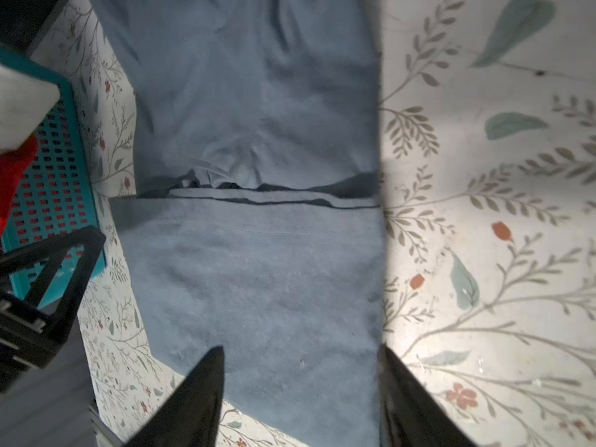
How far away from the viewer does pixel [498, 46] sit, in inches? Approximately 4.5 inches.
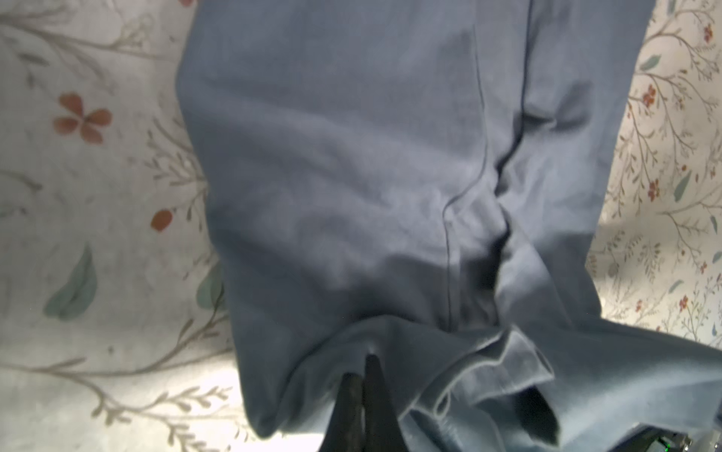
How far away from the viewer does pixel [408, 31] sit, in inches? Approximately 4.2 inches.
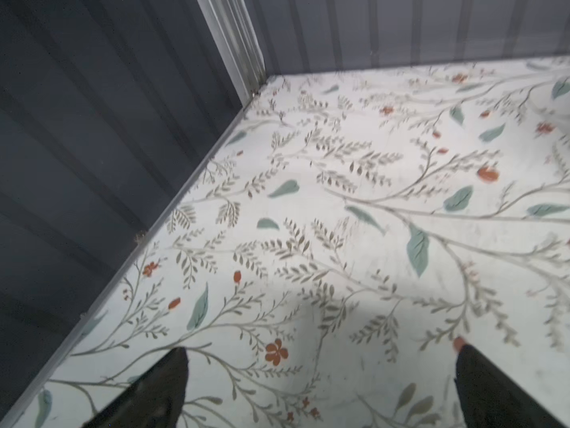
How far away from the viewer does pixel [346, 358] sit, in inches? Approximately 6.1 inches.
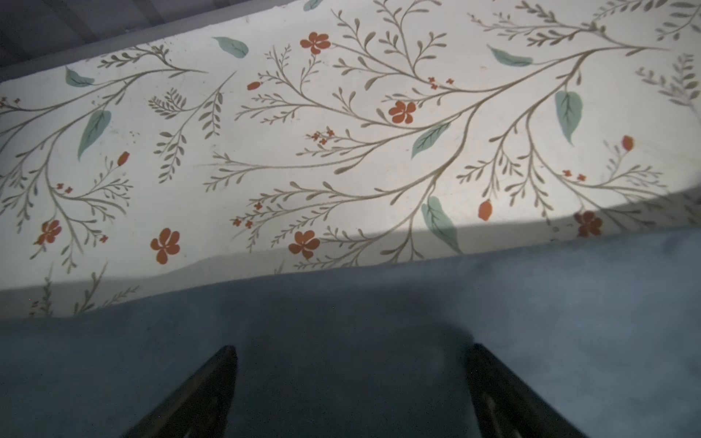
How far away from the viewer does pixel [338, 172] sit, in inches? Approximately 5.3 inches.
